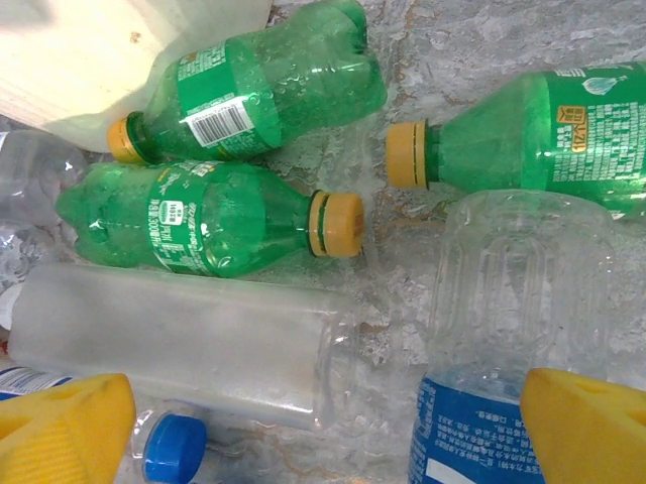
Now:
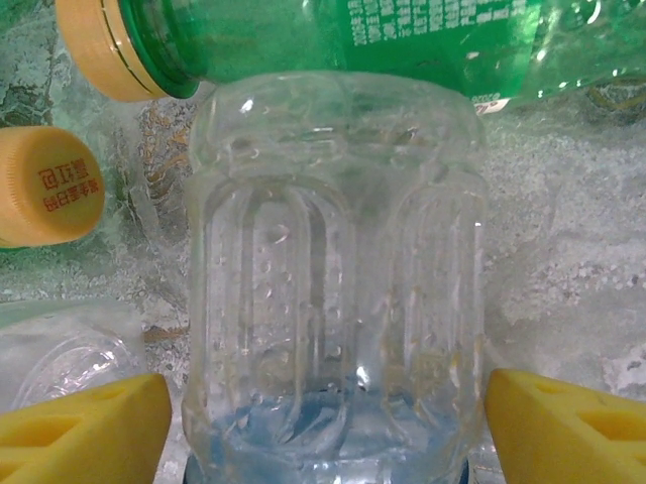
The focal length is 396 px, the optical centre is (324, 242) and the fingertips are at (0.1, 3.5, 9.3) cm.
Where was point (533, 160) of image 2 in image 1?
[632, 252]
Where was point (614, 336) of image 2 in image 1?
out of view
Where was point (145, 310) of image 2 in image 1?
[360, 311]
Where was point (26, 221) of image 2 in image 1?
[348, 240]
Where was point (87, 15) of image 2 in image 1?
[405, 147]
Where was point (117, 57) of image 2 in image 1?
[412, 167]
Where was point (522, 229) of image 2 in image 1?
[623, 292]
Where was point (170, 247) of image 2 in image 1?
[383, 274]
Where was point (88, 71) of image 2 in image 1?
[394, 171]
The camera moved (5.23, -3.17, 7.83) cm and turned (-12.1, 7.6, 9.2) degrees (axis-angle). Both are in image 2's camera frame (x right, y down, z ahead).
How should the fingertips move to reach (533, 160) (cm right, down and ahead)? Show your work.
Same point in image 1: (632, 252)
Lens distortion: small
With the camera's turn undone = (632, 252) rotated by (12.1, -7.6, -9.2) degrees = (554, 128)
Parallax in y = 128 − 160 = -32 px
Pixels from centre = 128 − 242 = -114 px
Depth = (focal length × move down − pixels from centre × move ahead) / parallax = (396 × (-3.17) − (-114) × 7.83) / (-32) = (-1255.32 − (-892.62)) / (-32) = -362.7 / (-32) = 11.3 cm
Right of the camera = (x − centre x) × depth / focal length = (533 − 324) × 11.3 / 396 = 6.0 cm
Down from the camera = (y − centre y) × depth / focal length = (160 − 242) × 11.3 / 396 = -2.3 cm
Offset = (right, down, depth) − fingertips = (6.0, -2.3, 11.3) − (0.1, 3.5, 9.3) = (5.9, -5.8, 2.0) cm
If I closed now, would that point be between the fingertips? no
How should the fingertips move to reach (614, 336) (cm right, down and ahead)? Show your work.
Same point in image 1: out of view, so can't triangulate
Depth by eye ≈ 10.5 cm
Right of the camera = (x − centre x) × depth / focal length = (614 − 324) × 10.5 / 396 = 7.7 cm
Down from the camera = (y − centre y) × depth / focal length = (336 − 242) × 10.5 / 396 = 2.5 cm
Offset = (right, down, depth) − fingertips = (7.7, 2.5, 10.5) − (0.1, 3.5, 9.3) = (7.6, -1.0, 1.2) cm
If I closed now, would that point be between the fingertips? no
